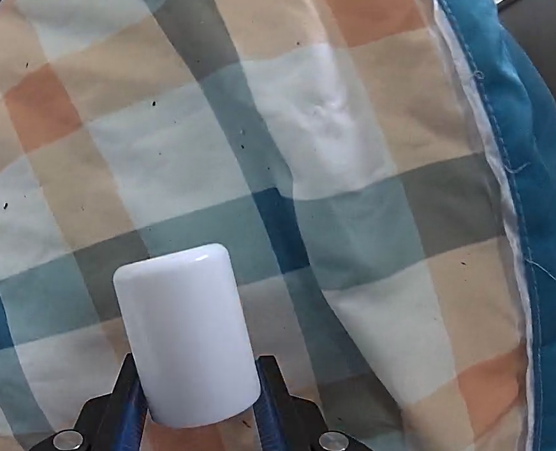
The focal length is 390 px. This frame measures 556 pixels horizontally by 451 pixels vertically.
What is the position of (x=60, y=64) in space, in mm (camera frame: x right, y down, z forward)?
(-82, -67, 129)

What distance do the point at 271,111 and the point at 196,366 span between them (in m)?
0.09

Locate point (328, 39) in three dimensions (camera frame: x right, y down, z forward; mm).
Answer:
(21, -68, 133)

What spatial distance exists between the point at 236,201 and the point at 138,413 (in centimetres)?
7.9

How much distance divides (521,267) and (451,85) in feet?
0.25

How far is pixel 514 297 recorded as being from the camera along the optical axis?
0.469 ft

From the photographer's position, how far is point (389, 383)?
0.14 m

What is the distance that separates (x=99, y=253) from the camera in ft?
0.44

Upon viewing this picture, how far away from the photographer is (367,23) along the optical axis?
13.5 centimetres

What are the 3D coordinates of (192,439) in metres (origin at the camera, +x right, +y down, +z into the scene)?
(-0.031, 0.085, 0.136)

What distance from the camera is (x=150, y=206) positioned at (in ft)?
0.44

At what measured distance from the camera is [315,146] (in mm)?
135

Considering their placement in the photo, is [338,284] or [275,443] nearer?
[275,443]

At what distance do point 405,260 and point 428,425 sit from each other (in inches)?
2.79

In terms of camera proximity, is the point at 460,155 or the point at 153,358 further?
the point at 460,155

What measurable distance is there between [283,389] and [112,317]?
7.6 cm

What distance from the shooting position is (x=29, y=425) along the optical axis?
0.433 ft

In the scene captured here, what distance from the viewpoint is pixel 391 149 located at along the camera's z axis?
13.7 cm

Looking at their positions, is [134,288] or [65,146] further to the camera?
[65,146]

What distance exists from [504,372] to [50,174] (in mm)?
206

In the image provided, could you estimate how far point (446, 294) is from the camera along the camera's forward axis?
0.14 m
